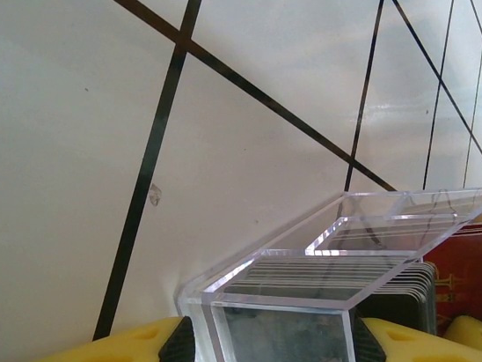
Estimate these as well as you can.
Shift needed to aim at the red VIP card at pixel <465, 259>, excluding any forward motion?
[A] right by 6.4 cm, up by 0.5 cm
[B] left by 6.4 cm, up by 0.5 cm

[A] right by 6.4 cm, up by 0.5 cm

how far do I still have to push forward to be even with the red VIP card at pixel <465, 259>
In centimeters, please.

2.7 cm

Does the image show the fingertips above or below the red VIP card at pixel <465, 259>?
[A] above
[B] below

[B] below

